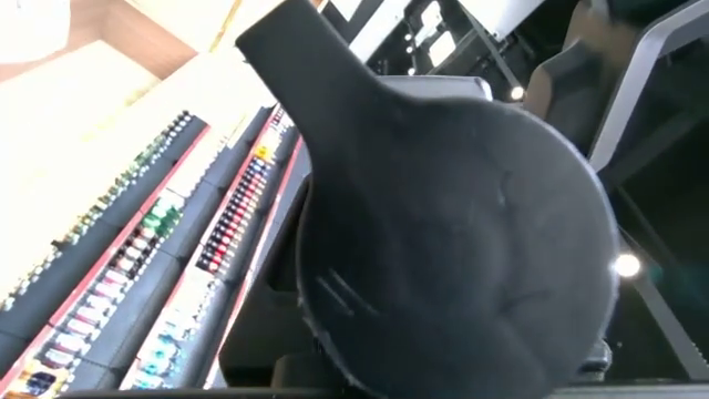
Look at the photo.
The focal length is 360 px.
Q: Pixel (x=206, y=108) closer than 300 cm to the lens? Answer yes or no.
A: yes
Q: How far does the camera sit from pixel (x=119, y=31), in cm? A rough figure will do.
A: I'd say 95 cm.
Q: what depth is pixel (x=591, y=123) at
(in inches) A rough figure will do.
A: Approximately 7 in.
